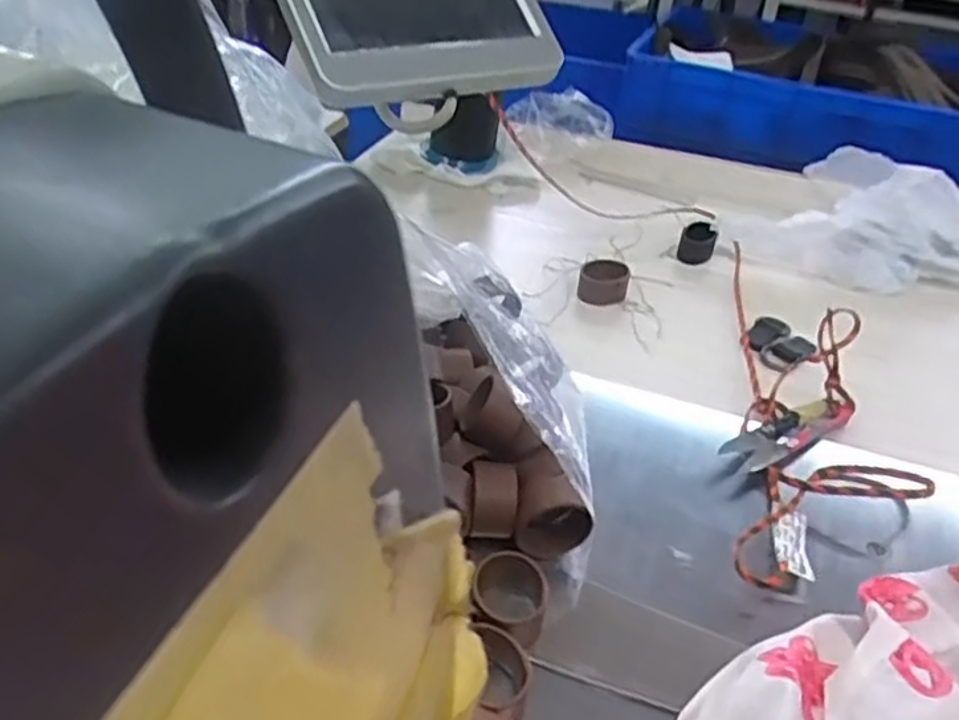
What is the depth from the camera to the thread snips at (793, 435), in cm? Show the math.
Opposite edges: (722, 456), (840, 404)
Physical size across the view ≈ 6.9 cm
Apparent size = sqrt((840 - 722)^2 + (456 - 404)^2) = 129 px
Focal length ≈ 830 px
Depth = focal length * physical size / apparent size = 830 * 6.9 / 129 = 44.4 cm
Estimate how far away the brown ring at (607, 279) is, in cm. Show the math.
Opposite edges: (578, 280), (630, 280)
Physical size across the view ≈ 3.4 cm
Apparent size = 630 - 578 = 52 px
Depth = focal length * physical size / apparent size = 830 * 3.4 / 52 = 54.3 cm
